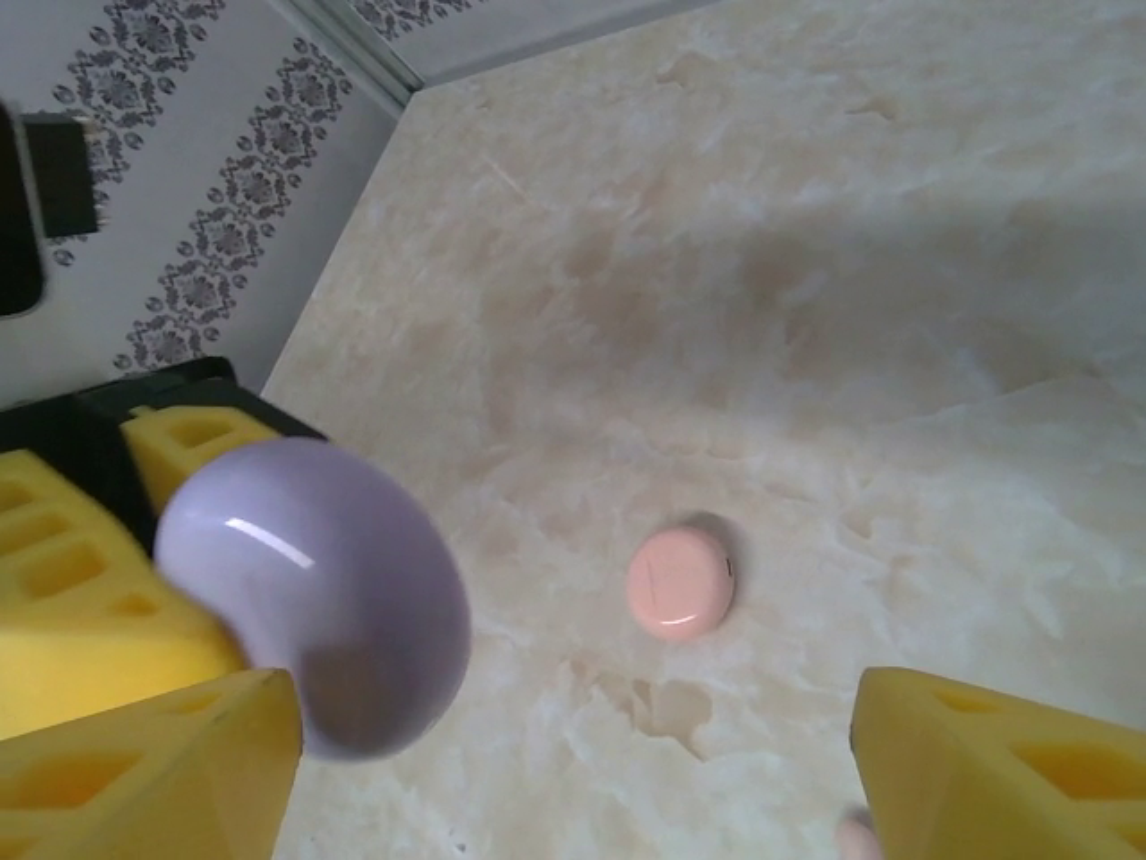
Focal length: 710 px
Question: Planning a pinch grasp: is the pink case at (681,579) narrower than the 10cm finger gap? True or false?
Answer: True.

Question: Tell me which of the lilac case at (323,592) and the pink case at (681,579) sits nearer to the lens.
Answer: The lilac case.

